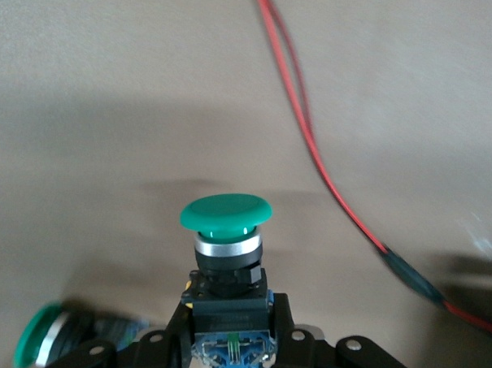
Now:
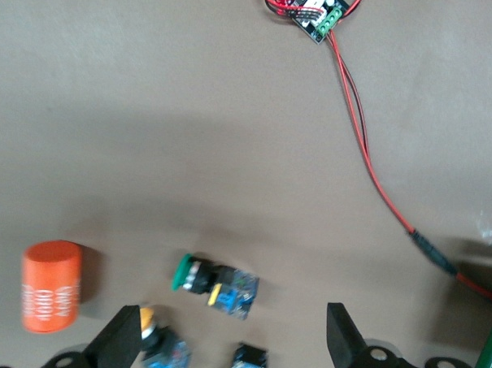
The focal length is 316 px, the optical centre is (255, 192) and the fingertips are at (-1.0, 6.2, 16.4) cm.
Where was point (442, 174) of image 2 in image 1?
[420, 165]
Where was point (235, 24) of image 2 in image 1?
out of view
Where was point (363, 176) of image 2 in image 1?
[309, 170]
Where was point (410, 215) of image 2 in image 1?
[378, 226]
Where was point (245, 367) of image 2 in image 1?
out of view
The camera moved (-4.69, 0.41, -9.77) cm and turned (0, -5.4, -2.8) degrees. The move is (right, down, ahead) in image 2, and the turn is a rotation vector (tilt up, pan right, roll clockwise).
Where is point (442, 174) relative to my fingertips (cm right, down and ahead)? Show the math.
Match in image 1: (420, 165)
Lens distortion: small
With the camera's turn undone = (420, 165) rotated by (0, 5.4, 2.8) degrees = (461, 173)
Parallax in x = 461 − 442 = 19 px
Pixels from centre = 461 − 255 = 206 px
Depth = (focal length × move right − pixels from centre × move ahead) ÷ parallax = (316 × (-4.69) − 206 × (-9.77)) ÷ 19 = (-1482.04 − (-2012.62)) ÷ 19 = 530.58 ÷ 19 = 27.9 cm
Right of the camera ≈ 16.7 cm
Down from the camera ≈ -1.6 cm
Offset = (right, down, depth) − fingertips = (16.7, -1.6, 27.9) − (-1.0, 6.2, 16.4) = (17.7, -7.8, 11.5) cm
Would closing now pinch that exact spot? no
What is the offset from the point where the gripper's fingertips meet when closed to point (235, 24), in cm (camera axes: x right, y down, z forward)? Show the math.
Match in image 1: out of view, so can't triangulate
Depth by eye ≈ 26.1 cm
Right of the camera = (x − centre x) × depth ÷ focal length = (235 − 255) × 26.1 ÷ 316 = -1.7 cm
Down from the camera = (y − centre y) × depth ÷ focal length = (24 − 192) × 26.1 ÷ 316 = -13.9 cm
Offset = (right, down, depth) − fingertips = (-1.7, -13.9, 26.1) − (-1.0, 6.2, 16.4) = (-0.7, -20.1, 9.7) cm
Would closing now pinch that exact spot? no
